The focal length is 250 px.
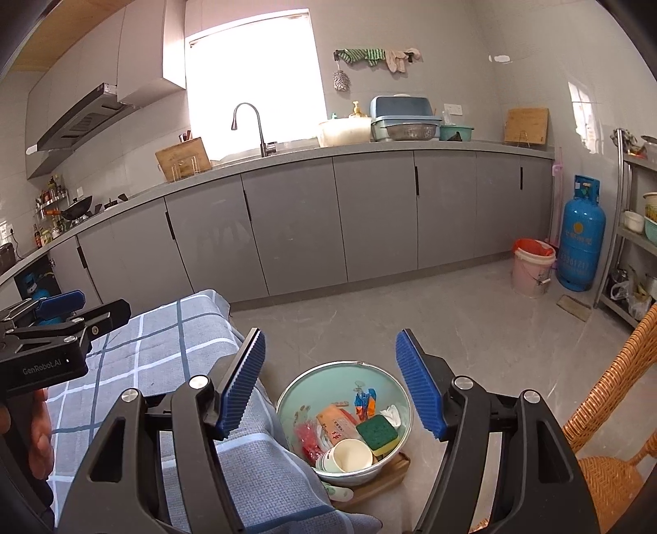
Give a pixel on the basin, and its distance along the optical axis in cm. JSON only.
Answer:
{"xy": [296, 394], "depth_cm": 40.9}

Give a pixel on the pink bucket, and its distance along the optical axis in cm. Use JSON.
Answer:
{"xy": [531, 267], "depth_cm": 97.8}

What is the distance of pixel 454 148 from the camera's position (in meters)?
1.081

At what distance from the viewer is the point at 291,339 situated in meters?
1.125

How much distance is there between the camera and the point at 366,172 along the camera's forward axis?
43.79 inches

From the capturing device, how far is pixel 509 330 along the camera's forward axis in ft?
2.971

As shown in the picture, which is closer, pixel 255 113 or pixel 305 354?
pixel 305 354

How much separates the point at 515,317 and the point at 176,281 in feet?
5.792

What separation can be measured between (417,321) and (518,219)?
3.411 feet

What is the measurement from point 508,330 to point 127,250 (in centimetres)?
199.3

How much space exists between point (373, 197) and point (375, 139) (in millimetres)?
344

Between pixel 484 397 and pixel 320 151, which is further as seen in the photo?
pixel 320 151

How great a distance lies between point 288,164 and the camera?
1058mm

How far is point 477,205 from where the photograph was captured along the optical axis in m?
1.244

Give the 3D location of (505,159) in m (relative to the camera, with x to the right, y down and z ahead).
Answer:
(1.050, -0.656, 1.135)

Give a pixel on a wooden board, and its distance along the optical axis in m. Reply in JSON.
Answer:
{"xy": [381, 478], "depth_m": 0.392}

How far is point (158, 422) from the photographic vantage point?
0.061 m

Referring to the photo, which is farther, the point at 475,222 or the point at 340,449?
the point at 475,222

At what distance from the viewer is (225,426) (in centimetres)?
6.5

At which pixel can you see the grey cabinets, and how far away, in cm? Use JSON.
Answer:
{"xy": [296, 226], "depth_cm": 118.7}

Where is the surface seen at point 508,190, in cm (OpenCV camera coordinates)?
(110.7, -49.2, 122.0)
